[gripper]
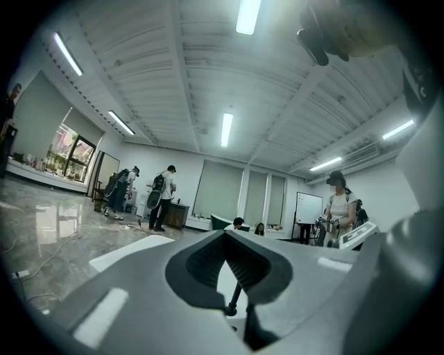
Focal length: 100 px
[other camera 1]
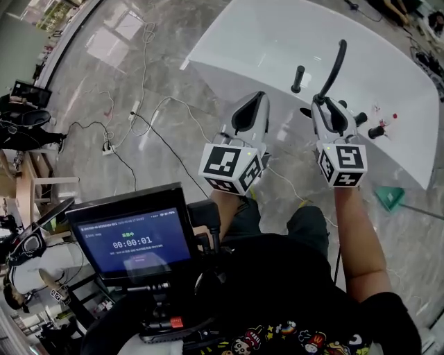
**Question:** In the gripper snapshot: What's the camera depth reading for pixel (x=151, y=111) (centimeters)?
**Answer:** 223 cm

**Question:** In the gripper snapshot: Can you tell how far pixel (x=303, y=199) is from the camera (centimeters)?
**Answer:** 275 cm

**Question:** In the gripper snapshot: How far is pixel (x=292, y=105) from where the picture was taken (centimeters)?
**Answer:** 149 cm

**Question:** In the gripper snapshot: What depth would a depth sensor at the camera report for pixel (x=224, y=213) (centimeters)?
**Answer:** 375 cm

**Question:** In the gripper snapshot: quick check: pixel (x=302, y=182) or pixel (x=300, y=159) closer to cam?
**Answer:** pixel (x=300, y=159)

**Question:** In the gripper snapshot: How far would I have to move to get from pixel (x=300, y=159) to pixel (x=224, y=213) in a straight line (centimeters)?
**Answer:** 344 cm

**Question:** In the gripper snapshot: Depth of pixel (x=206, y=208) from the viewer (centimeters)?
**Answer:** 371 cm

